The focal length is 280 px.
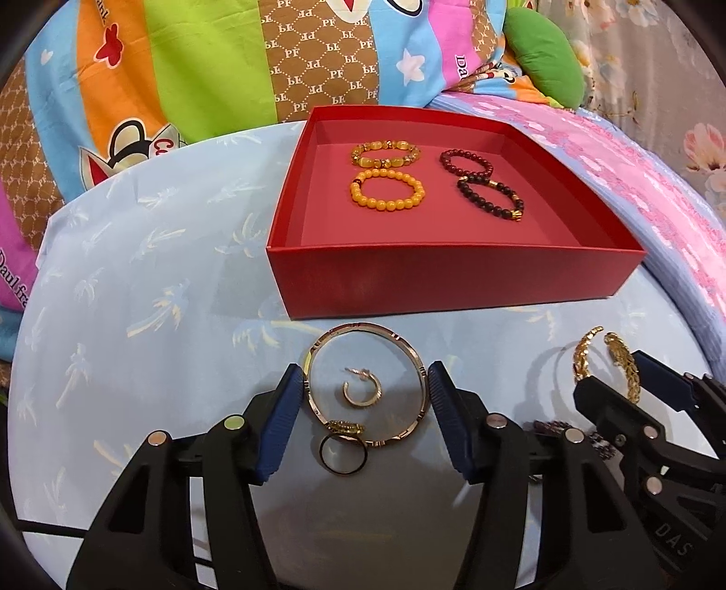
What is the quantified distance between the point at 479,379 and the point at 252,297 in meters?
0.131

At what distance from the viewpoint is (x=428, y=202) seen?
214 mm

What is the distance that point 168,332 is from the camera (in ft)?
0.447

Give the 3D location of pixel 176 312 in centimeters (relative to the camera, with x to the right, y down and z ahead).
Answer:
(-11.6, 1.1, 14.6)

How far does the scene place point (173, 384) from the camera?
118 mm

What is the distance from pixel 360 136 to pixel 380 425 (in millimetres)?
290

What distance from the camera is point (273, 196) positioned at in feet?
0.716

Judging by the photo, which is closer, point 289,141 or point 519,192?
point 519,192

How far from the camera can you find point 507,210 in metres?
0.204

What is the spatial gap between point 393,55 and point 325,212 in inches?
11.27

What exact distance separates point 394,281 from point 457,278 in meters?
0.030

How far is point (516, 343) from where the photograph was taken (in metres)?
0.136

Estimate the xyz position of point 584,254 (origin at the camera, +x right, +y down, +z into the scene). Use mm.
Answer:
(120, -22, 115)

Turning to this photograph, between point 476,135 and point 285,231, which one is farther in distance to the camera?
point 476,135

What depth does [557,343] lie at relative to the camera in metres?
0.135

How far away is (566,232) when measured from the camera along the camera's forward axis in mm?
202

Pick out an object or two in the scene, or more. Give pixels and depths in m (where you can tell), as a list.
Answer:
- dark ring (343, 456)
- thin rose-gold bangle (413, 356)
- gold chain cuff (583, 359)
- red box (454, 282): 0.126 m
- colourful cartoon quilt (182, 91): 0.214 m
- small hoop earring (363, 390)

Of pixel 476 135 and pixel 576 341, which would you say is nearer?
pixel 576 341
